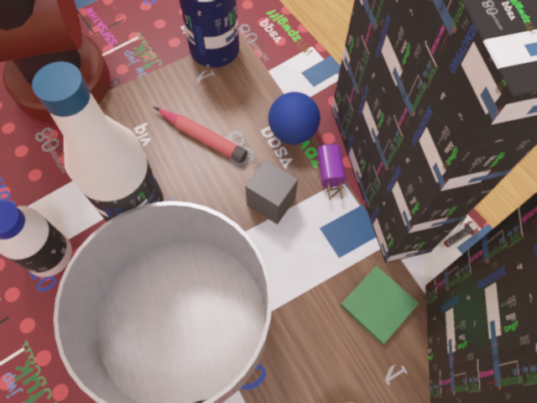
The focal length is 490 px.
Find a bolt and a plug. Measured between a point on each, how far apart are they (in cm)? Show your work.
Bolt: at (462, 233), depth ~ 50.2 cm
Plug: at (331, 167), depth ~ 51.6 cm
Offset in the image plane ~ 14.9 cm
Depth offset = 51.6 - 50.2 = 1.4 cm
Straight-line distance = sqrt(offset in the image plane**2 + depth offset**2) = sqrt(14.9**2 + 1.4**2) = 15.0 cm
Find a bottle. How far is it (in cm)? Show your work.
Position in the image: (96, 144)
Edges: (63, 153), (123, 125)
Apparent span = sqrt((123 - 63)**2 + (153 - 125)**2) = 66 px
Real span ~ 4.7 cm
Distance = focal length * real span / apparent span = 490 * 4.7 / 66 = 34.9 cm
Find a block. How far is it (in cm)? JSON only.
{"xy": [271, 191], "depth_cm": 47.6}
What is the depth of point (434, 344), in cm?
44.8
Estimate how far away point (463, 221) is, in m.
0.518
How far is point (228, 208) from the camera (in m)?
0.522
